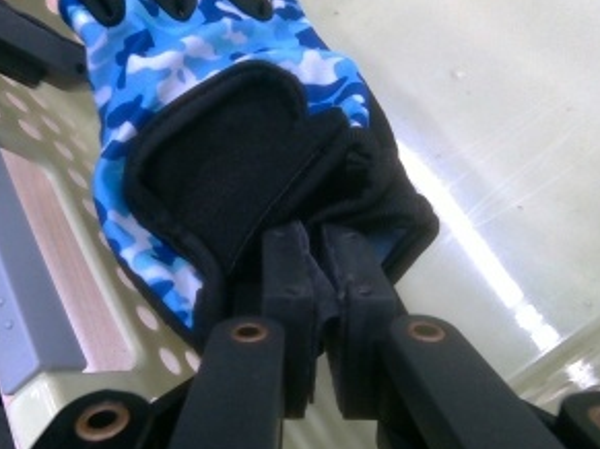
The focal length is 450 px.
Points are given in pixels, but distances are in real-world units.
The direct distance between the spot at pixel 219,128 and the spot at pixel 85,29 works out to 34 mm.
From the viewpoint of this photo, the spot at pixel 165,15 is 103 mm away.
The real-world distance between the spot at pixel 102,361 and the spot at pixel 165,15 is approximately 82 mm.
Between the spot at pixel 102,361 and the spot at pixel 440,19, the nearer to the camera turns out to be the spot at pixel 102,361.
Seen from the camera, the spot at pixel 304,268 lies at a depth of 80 mm.
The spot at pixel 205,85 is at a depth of 97 mm.
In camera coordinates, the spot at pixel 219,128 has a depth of 99 mm.
